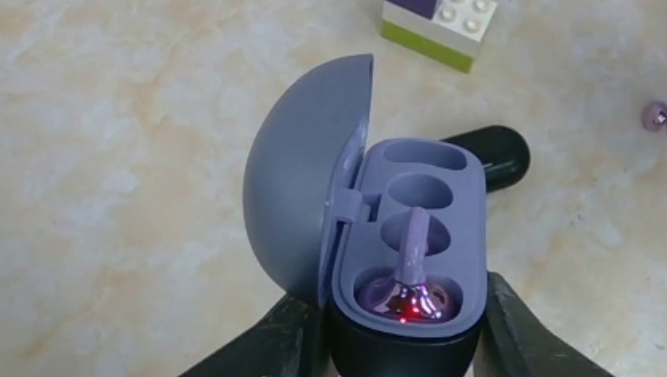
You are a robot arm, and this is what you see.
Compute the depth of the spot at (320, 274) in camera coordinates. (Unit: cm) around 12 cm
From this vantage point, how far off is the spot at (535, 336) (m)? around 0.10 m
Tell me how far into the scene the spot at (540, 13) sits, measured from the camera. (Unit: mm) around 464 mm
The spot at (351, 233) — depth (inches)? around 5 in
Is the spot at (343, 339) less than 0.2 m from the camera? yes
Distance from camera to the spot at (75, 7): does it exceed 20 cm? yes
